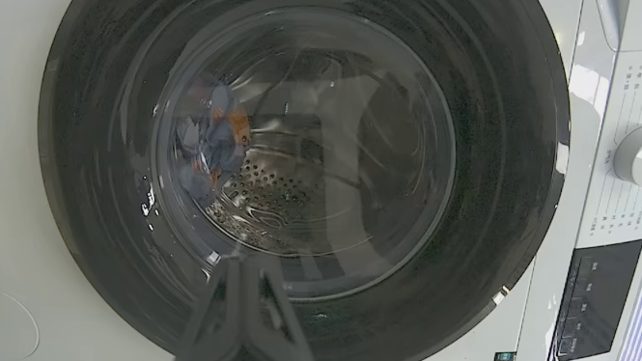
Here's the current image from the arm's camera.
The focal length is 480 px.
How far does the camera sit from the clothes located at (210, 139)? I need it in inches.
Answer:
about 20.5 in
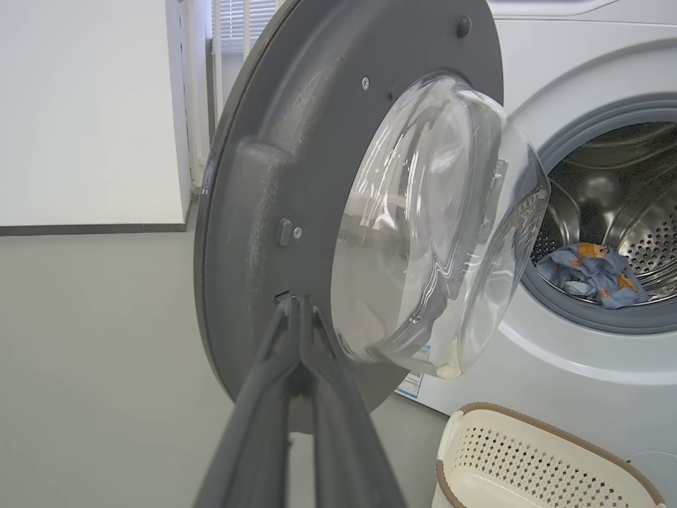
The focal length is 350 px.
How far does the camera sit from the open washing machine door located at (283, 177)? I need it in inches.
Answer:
about 6.5 in
